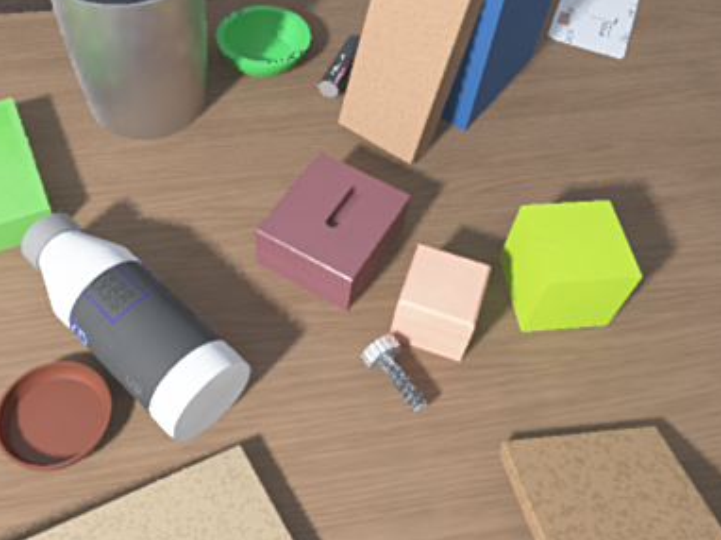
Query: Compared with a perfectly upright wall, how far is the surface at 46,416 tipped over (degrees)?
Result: 90
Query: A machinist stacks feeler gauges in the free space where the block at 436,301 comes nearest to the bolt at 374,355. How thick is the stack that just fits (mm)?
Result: 5
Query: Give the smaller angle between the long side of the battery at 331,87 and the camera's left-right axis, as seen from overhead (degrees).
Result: 69
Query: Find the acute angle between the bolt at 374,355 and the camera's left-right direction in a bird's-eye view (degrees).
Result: 57
